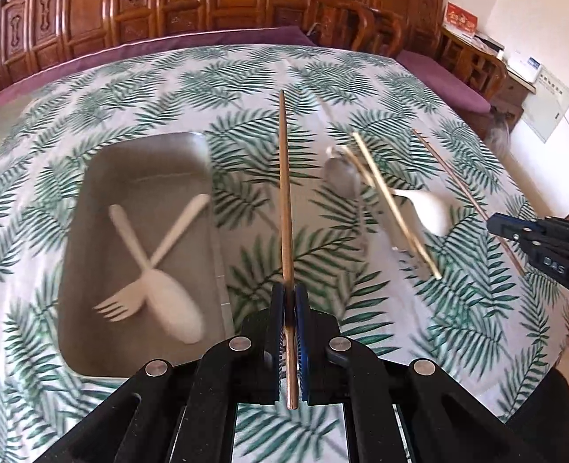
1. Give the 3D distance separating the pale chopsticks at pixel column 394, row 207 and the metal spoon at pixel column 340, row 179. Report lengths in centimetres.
Roughly 6.5cm
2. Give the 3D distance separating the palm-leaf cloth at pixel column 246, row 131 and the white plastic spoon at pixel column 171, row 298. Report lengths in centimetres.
Roughly 23.2cm
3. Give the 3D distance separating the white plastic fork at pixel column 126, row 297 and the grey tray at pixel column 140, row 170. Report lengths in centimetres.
Roughly 13.4cm
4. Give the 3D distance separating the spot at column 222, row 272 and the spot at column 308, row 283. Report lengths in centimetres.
Roughly 7.2cm
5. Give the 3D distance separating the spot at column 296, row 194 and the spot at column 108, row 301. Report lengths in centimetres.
Roughly 20.7cm
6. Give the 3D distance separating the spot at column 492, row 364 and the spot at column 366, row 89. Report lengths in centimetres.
Roughly 49.4cm
